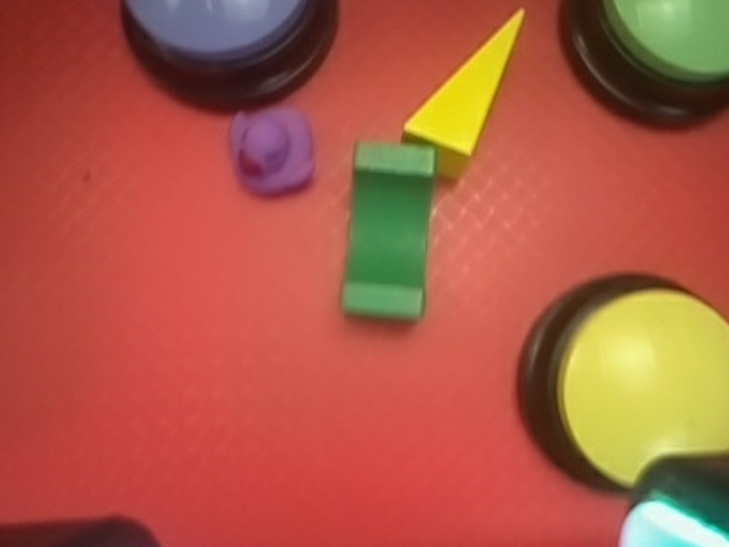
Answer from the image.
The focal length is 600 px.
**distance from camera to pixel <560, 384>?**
About 210 millimeters.

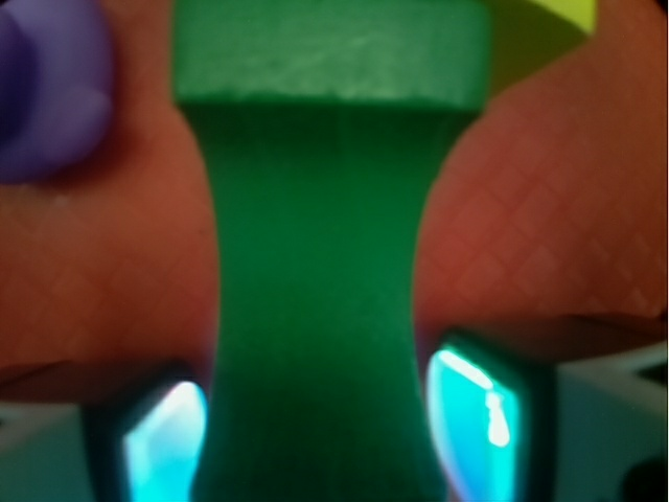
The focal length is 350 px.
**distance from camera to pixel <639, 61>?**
About 64 millimeters.

